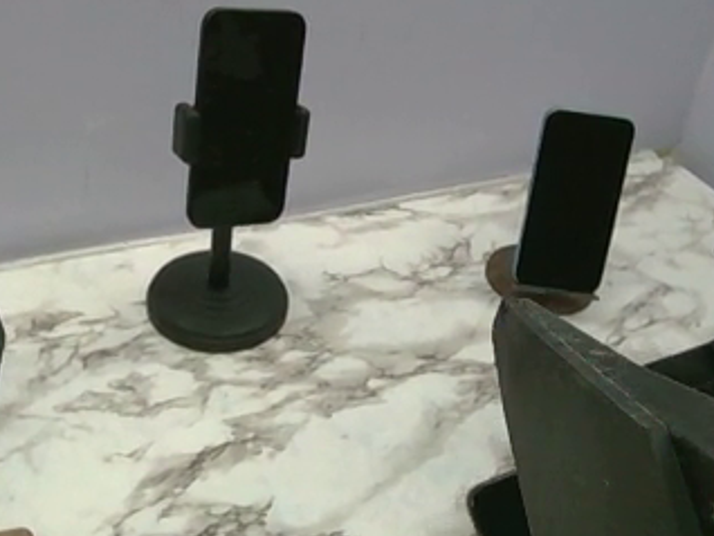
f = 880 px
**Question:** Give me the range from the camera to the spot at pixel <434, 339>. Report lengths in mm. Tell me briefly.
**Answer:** The spot at pixel <434, 339> sits about 710 millimetres away.

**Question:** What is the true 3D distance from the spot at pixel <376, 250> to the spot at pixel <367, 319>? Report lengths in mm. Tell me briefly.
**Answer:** roughly 96 millimetres

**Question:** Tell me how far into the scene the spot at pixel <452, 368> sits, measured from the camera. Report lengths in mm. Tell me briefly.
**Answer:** Close to 686 millimetres.

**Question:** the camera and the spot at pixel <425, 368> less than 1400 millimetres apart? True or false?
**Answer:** true

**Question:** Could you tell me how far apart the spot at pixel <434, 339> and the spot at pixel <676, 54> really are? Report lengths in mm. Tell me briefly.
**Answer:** 464 millimetres

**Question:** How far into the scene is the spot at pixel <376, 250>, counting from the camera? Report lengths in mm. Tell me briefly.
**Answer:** That's 795 millimetres.

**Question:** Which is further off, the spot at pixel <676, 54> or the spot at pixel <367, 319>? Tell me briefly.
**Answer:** Probably the spot at pixel <676, 54>.

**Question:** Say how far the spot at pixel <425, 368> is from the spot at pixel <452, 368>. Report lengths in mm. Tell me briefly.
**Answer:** ~21 millimetres

